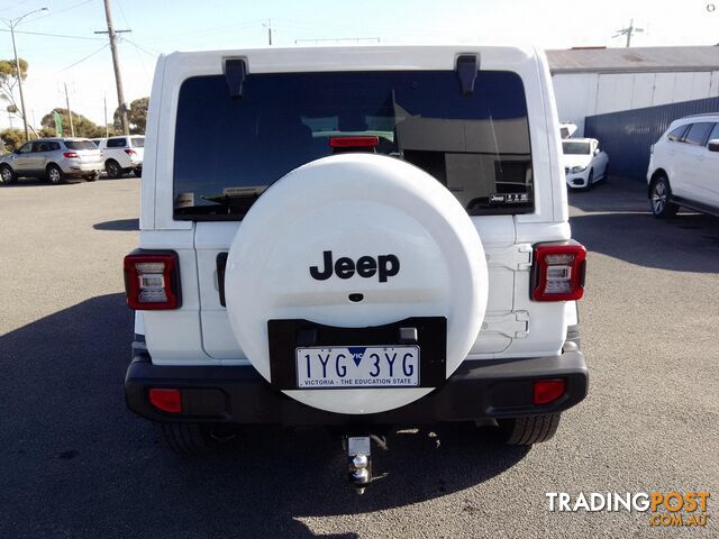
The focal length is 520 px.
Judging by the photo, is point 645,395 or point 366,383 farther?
point 645,395

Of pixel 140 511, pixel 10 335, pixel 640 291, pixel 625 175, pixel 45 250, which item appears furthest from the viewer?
pixel 625 175

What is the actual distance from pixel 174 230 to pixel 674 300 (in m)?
5.40

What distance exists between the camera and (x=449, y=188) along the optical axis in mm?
2223

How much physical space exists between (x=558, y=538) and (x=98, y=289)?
576cm

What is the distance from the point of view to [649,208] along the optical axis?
1209 centimetres

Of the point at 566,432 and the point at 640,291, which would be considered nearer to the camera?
the point at 566,432

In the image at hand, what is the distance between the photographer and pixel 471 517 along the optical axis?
96.2 inches

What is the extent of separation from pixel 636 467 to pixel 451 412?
131 cm

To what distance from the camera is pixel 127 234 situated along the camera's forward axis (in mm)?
9898

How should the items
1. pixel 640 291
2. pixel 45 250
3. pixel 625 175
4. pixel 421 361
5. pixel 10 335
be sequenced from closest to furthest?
pixel 421 361 → pixel 10 335 → pixel 640 291 → pixel 45 250 → pixel 625 175

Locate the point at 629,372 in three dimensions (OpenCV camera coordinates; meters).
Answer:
(2.03, 0.77, 3.94)

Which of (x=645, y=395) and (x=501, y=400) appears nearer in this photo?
(x=501, y=400)

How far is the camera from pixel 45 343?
469 centimetres

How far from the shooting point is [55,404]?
141 inches

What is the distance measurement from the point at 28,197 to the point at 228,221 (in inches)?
708

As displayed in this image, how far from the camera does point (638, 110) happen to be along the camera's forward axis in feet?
60.6

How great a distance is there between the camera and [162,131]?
7.24 feet

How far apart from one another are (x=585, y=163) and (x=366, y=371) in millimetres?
15236

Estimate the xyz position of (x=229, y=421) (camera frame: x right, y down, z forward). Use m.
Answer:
(-0.56, 0.65, 2.26)

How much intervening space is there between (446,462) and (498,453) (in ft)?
1.03

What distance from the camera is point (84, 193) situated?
17453 millimetres

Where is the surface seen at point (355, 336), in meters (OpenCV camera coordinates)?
(-0.01, 0.25, 1.98)
